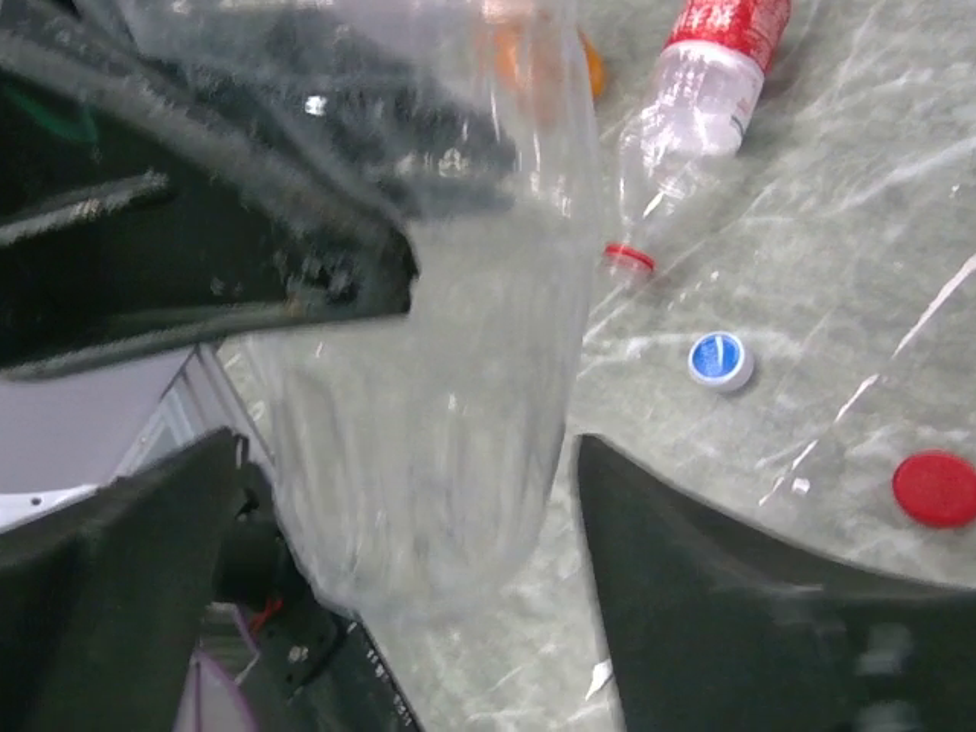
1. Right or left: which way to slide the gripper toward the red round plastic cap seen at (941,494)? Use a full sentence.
The red round plastic cap seen at (941,494) is positioned to the gripper's right.
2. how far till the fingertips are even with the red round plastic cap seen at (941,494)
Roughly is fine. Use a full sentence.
The approach depth from the fingertips to the red round plastic cap seen at (941,494) is about 5 cm.
